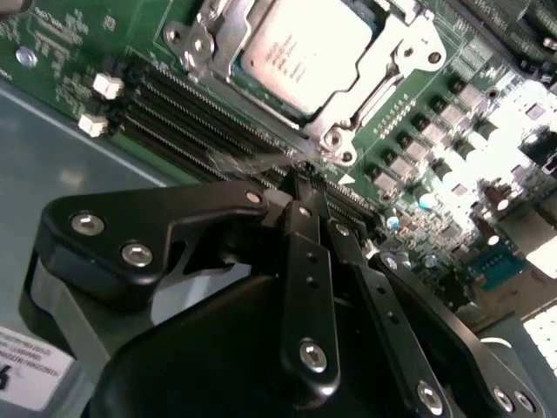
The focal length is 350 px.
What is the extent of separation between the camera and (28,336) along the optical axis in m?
0.096

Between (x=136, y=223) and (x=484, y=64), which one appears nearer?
(x=136, y=223)

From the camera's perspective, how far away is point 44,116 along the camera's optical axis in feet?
0.526

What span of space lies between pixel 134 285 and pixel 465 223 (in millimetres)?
177

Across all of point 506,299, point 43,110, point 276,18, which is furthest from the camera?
point 506,299

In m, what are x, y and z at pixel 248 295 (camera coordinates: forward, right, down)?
(0.080, -0.007, 0.021)

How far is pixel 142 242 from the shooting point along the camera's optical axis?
0.244 ft

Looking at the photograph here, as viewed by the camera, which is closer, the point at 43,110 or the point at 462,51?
the point at 462,51

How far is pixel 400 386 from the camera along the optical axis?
65 mm

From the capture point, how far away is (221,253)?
4.26 inches

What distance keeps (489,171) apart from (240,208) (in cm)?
13.5

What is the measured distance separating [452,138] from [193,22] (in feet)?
0.412

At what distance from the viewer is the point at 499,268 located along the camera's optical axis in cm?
19.0

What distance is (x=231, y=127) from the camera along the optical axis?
16.3cm

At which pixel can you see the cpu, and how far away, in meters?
(300,52), 0.138 meters

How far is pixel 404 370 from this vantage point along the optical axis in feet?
0.224

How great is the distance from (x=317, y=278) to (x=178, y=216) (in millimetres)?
38

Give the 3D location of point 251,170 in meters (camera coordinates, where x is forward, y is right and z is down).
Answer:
(0.174, -0.013, -0.019)
